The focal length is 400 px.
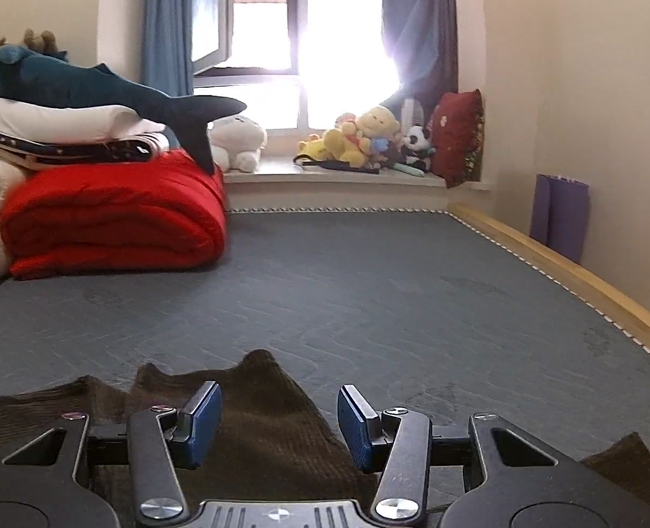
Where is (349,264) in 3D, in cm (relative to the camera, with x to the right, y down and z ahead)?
(6.2, 0.0, 100.9)

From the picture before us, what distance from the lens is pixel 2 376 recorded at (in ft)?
1.58

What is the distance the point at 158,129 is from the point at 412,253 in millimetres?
839

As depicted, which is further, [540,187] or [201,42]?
[201,42]

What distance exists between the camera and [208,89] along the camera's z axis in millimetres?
2167

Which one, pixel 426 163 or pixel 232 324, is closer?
pixel 232 324

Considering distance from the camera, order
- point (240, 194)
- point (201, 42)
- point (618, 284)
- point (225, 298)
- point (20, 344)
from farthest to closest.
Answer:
point (201, 42)
point (240, 194)
point (618, 284)
point (225, 298)
point (20, 344)

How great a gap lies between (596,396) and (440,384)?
26.5 cm

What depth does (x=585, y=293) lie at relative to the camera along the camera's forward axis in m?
0.82

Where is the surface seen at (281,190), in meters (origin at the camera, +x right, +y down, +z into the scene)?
(-0.160, -0.280, 1.495)

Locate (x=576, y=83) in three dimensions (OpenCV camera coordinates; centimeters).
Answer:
(95.0, -69.0, 117.0)

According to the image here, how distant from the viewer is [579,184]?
117.0cm

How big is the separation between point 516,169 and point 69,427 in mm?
1723

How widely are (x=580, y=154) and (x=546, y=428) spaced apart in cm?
118.8

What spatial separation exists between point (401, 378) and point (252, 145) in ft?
3.88

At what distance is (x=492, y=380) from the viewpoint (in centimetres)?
55.5

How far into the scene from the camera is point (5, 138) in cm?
81.9

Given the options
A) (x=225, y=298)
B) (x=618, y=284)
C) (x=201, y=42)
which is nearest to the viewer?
(x=225, y=298)

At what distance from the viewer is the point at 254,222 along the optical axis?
1.37 meters

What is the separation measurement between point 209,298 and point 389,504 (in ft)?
2.57

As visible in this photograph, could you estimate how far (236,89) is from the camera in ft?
7.23

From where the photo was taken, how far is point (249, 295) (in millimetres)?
822

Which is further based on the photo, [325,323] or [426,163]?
[426,163]
